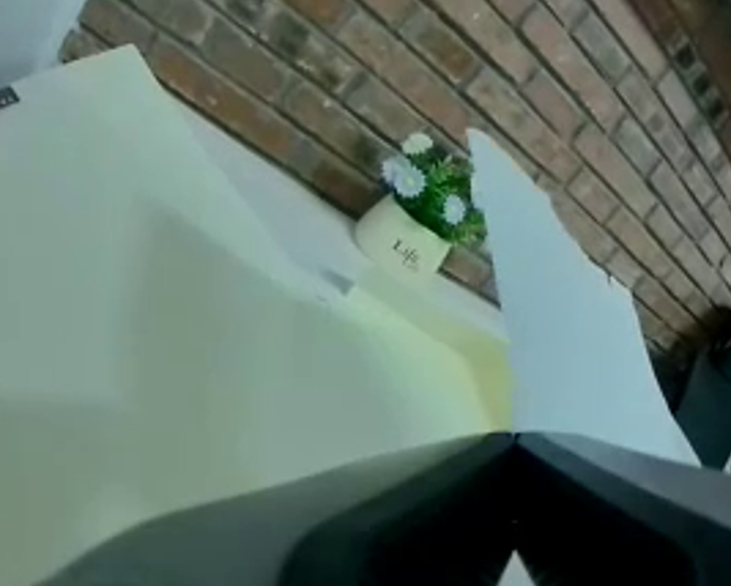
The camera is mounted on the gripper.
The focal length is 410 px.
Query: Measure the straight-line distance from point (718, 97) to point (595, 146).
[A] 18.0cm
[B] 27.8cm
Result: [B] 27.8cm
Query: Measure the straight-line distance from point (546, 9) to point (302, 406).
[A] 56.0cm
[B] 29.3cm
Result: [A] 56.0cm
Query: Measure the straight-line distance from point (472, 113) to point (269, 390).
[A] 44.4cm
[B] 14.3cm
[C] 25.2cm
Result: [A] 44.4cm
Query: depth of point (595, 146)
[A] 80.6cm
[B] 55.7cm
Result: [B] 55.7cm
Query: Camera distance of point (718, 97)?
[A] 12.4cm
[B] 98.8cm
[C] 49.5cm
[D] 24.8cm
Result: [C] 49.5cm
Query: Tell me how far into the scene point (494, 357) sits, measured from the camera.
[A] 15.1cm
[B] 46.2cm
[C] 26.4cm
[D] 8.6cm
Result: [B] 46.2cm
